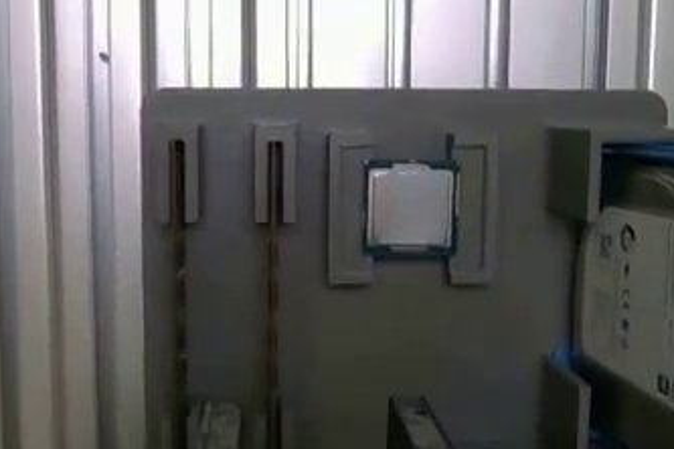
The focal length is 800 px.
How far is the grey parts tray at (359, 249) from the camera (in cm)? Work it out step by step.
Physical size ≈ 17.0 cm
Opposite edges: (146, 330), (569, 330)
Size in pixels = 569 - 146 = 423 px
Distance = focal length * physical size / size in pixels = 800 * 17.0 / 423 = 32.2 cm
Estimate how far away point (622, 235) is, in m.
0.276
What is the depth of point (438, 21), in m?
0.317
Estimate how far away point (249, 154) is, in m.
0.311
